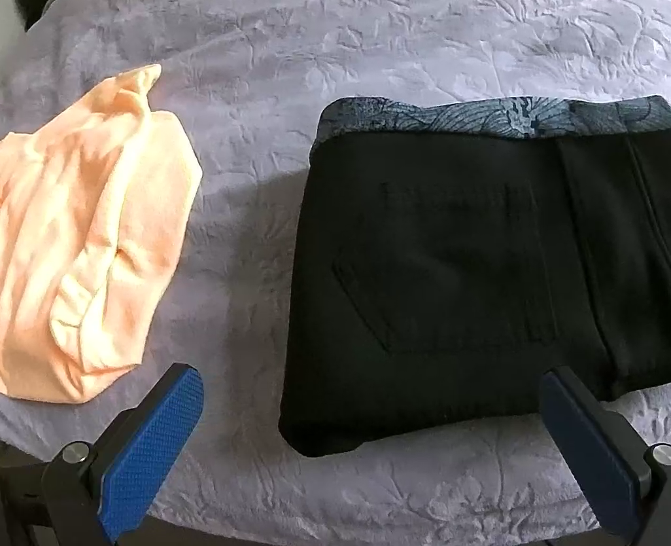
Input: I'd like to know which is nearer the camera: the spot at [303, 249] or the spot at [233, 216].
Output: the spot at [303, 249]
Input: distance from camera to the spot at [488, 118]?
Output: 222mm
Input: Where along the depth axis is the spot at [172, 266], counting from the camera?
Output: 300mm
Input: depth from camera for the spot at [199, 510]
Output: 249mm
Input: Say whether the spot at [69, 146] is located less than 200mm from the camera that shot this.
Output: no
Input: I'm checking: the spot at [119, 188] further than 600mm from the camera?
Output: no
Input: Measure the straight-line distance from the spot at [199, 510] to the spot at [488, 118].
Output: 334mm
